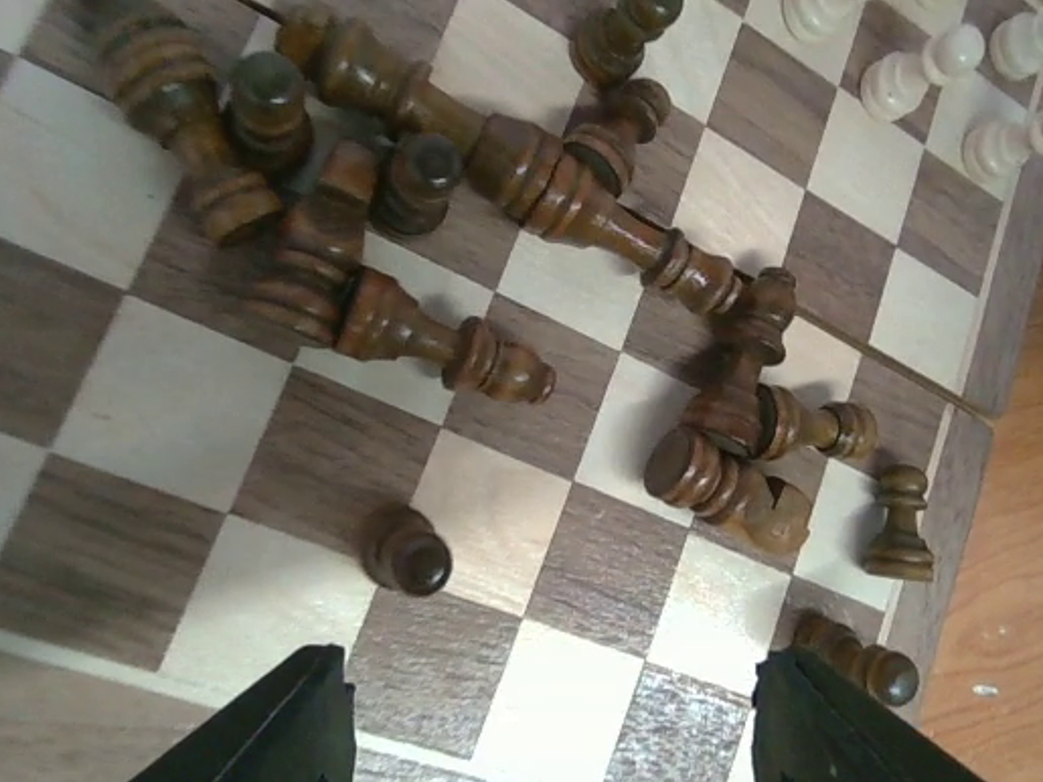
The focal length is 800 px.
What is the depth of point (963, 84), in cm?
21.4
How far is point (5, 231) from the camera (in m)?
0.131
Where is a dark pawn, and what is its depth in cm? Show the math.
Pixel: (426, 167)
Endpoints: (385, 172), (449, 199)
Span in pixels = √((449 − 385)² + (199 − 172)²) = 69 px
True span ≈ 1.2 cm
Distance = focal length × true span / span in pixels = 800 × 1.2 / 69 = 13.9 cm
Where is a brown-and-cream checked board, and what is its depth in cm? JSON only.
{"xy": [142, 481], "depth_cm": 13.8}
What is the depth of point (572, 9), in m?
0.171
